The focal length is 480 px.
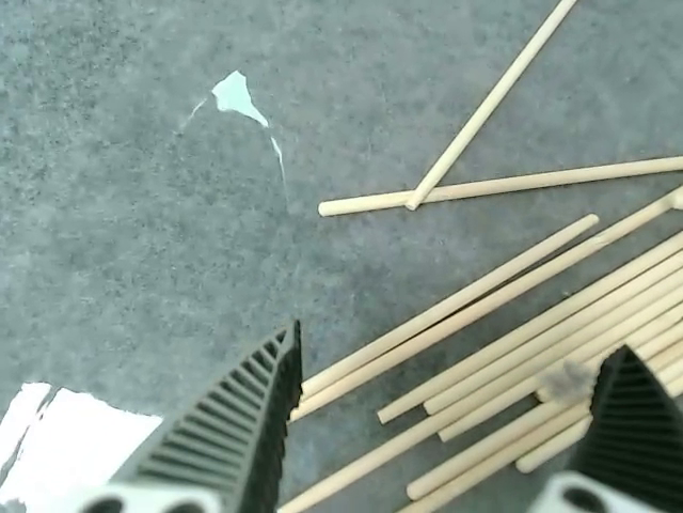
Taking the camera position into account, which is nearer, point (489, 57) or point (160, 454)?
point (160, 454)

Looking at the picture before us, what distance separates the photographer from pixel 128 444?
172mm

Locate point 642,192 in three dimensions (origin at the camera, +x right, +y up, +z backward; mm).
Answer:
(125, 24, -196)

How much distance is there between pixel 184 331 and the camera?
0.178 meters

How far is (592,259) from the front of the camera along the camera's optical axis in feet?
0.634

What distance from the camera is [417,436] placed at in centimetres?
17.9

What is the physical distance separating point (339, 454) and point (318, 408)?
0.061 ft

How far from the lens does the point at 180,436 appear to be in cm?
9.0

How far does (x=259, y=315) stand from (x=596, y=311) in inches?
5.08

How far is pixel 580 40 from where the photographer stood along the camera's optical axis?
0.640 ft

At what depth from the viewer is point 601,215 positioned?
0.194 metres

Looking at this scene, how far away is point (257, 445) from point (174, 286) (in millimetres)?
103

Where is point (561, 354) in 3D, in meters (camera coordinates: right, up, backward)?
(0.087, -0.039, -0.186)

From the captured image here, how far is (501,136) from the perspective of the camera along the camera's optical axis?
19.1 centimetres

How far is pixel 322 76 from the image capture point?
186 mm

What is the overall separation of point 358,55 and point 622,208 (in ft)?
0.399

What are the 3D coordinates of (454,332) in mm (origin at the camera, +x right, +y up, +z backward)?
(46, -31, -186)

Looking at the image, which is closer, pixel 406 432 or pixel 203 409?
pixel 203 409

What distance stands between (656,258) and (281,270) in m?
0.148

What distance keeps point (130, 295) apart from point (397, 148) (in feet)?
0.372

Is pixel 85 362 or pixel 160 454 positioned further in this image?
pixel 85 362
